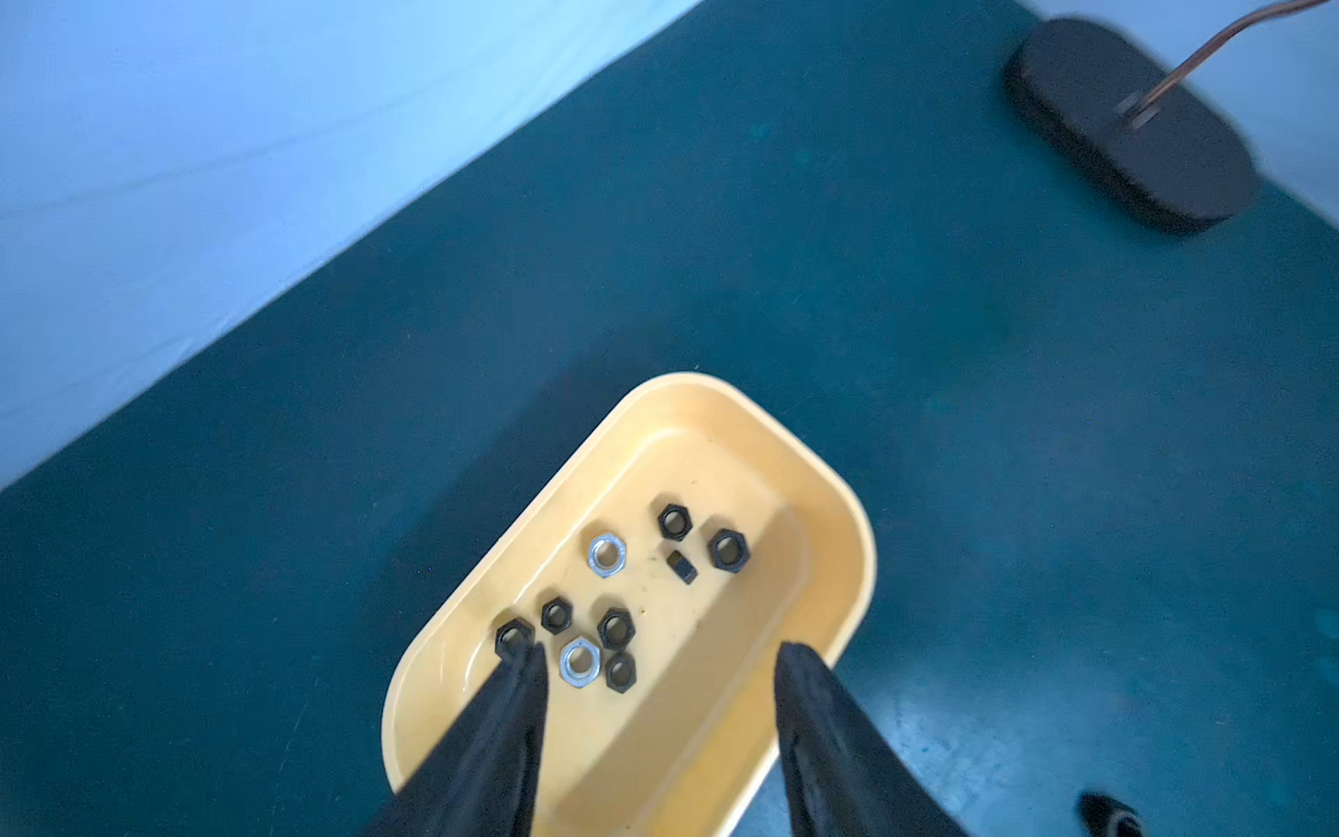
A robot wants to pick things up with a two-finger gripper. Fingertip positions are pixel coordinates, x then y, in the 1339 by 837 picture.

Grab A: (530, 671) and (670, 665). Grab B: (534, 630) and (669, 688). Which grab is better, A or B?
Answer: A

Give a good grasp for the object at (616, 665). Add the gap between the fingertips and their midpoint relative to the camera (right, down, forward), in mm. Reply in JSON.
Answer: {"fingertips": [[549, 709], [653, 589]], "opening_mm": 86, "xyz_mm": [-35, 137, 283]}

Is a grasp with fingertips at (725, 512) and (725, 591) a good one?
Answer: Yes

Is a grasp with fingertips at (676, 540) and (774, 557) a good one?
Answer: No

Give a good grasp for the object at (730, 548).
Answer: [[725, 589], [726, 513]]

